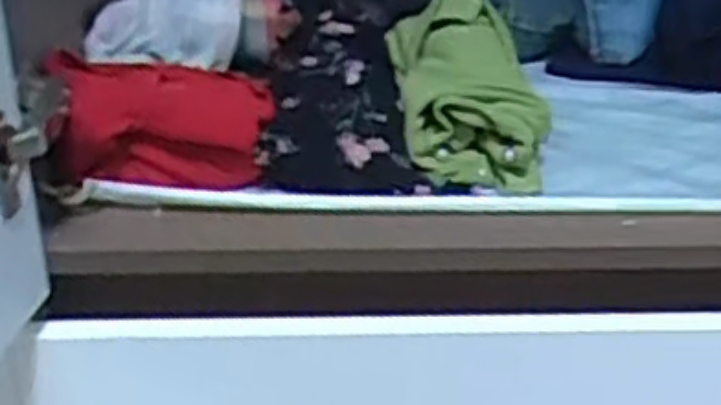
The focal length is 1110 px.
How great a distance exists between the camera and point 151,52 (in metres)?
0.830

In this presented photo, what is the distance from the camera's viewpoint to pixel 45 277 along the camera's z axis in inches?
27.67

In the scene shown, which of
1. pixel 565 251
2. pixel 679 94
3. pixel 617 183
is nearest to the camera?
pixel 565 251

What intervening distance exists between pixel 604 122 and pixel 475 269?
0.227m

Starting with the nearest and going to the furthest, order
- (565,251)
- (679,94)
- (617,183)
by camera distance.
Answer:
(565,251), (617,183), (679,94)

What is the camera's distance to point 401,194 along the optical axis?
2.473ft

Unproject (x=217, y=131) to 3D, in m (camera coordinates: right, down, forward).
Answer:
(-0.093, -0.046, 0.753)

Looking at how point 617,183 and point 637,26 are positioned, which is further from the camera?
point 637,26

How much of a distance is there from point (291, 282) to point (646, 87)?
38.9 centimetres

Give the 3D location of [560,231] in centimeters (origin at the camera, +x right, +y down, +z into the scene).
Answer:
(13.0, 1.8, 71.7)

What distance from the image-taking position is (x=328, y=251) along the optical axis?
70.7 centimetres

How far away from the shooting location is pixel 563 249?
2.321 ft

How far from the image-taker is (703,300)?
71.3 cm

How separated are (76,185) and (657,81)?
0.487m

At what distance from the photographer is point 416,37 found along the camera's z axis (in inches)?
33.95

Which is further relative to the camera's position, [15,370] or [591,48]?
[591,48]

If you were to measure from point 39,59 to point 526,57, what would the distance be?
0.447 m

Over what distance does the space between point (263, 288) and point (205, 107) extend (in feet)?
0.422

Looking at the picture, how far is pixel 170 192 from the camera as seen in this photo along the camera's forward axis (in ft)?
2.436

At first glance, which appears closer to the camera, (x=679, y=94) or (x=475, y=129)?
(x=475, y=129)

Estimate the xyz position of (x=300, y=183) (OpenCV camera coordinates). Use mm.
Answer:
(-39, -13, 750)

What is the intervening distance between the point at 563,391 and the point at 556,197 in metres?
0.131

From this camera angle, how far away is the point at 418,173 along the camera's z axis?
0.765 meters
